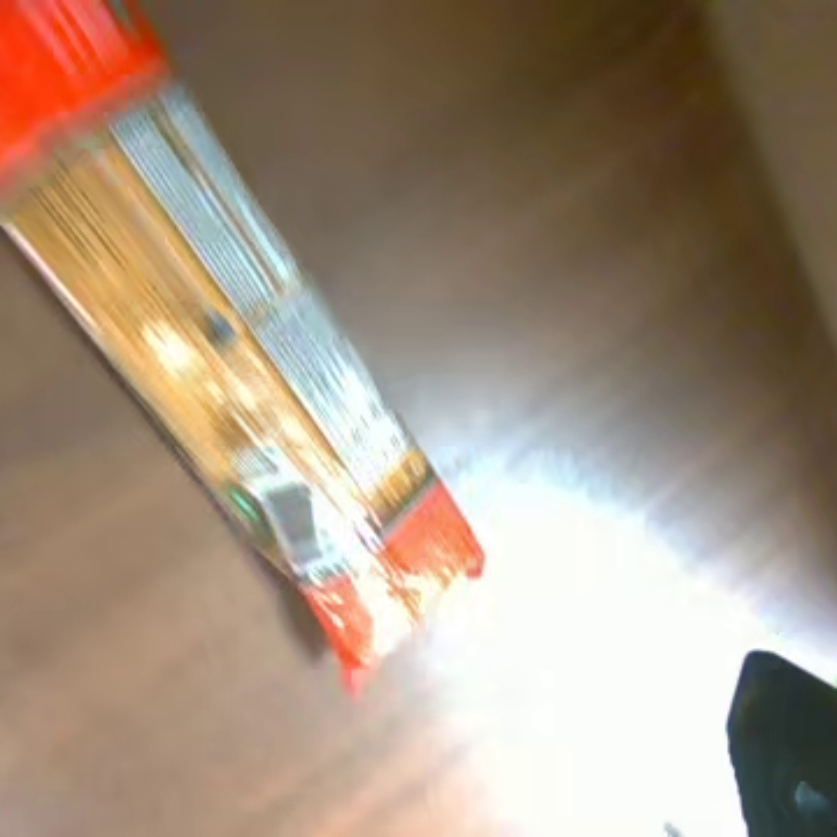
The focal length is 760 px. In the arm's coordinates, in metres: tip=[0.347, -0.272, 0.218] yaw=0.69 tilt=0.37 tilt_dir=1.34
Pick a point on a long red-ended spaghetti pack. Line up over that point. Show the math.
Long red-ended spaghetti pack: at (33, 89)
Spot straight below the gripper: (188, 406)
Gap right in the image ~ -0.045 m
Gap up in the image ~ 0.106 m
Image right, in the arm's axes = (cos(yaw), sin(yaw)) = (cos(0.69), sin(0.69)) = (0.771, 0.637)
Image up, in the arm's axes = (-sin(yaw), cos(yaw)) = (-0.637, 0.771)
Move = gap right * image right + gap up * image up = -0.045 * (0.771, 0.637) + 0.106 * (-0.637, 0.771) = (-0.102, 0.053) m
New position = tip + move = (0.347, -0.272) + (-0.102, 0.053) = (0.245, -0.219) m
Length of the move = sqrt((-0.102)**2 + 0.053**2) = 0.115 m
Already lined up (within 0.02 m)? 0.115 >= 0.02, so no
